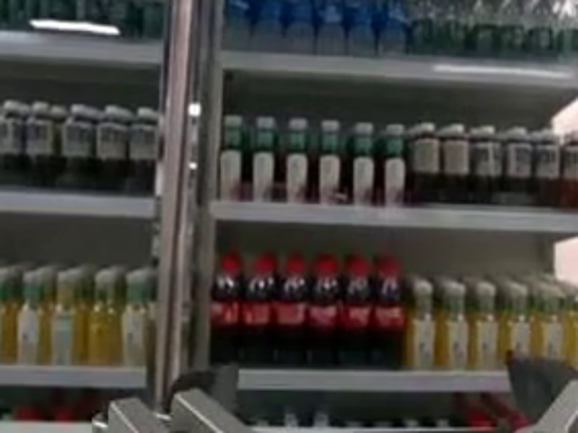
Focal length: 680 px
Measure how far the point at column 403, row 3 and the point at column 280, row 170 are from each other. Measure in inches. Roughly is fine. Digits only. 19
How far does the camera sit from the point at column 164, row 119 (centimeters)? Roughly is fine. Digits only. 137
